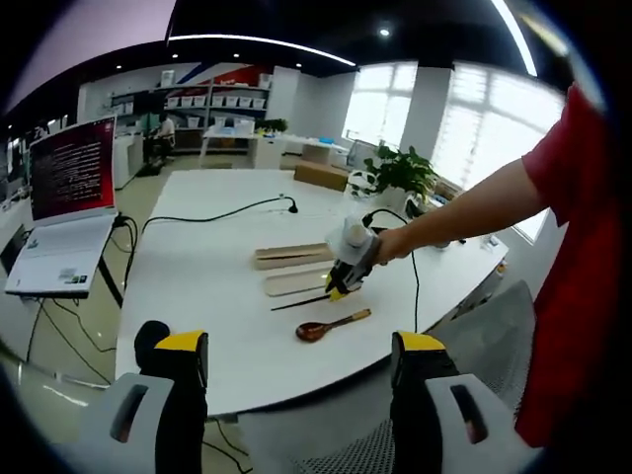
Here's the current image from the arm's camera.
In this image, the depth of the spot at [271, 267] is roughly 0.5 metres.
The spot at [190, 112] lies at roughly 4.2 metres from the camera.
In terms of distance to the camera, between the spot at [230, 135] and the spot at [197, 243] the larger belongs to the spot at [230, 135].
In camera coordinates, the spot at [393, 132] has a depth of 3.3 metres.
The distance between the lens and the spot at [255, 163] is 3.1 metres.
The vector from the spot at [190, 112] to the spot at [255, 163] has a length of 3.5 metres.
